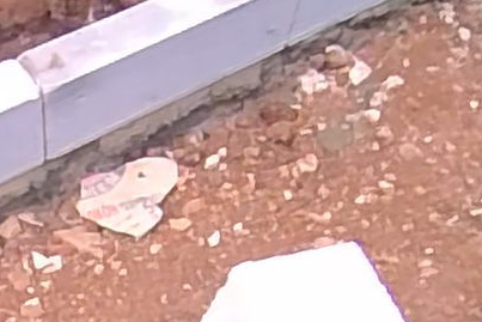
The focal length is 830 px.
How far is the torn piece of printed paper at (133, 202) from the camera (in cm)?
162.5
